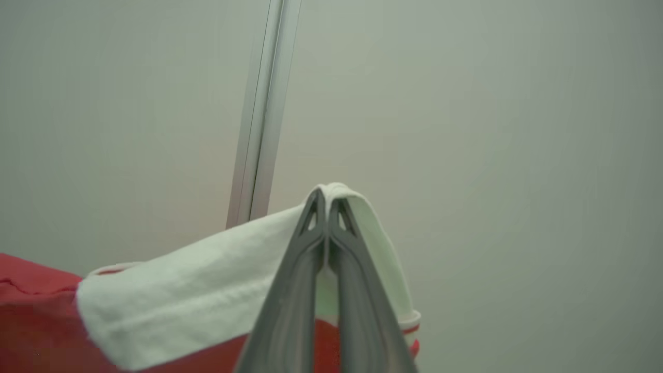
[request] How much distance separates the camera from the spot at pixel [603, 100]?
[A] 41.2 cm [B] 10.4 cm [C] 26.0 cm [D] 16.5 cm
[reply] A
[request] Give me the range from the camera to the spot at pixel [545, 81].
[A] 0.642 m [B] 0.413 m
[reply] B
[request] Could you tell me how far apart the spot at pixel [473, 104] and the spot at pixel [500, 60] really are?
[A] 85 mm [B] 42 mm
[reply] A
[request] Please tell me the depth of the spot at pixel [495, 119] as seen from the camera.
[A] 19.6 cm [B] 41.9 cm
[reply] B
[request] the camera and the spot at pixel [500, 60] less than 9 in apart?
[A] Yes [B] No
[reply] B
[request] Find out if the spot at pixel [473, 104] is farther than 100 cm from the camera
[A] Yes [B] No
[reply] B
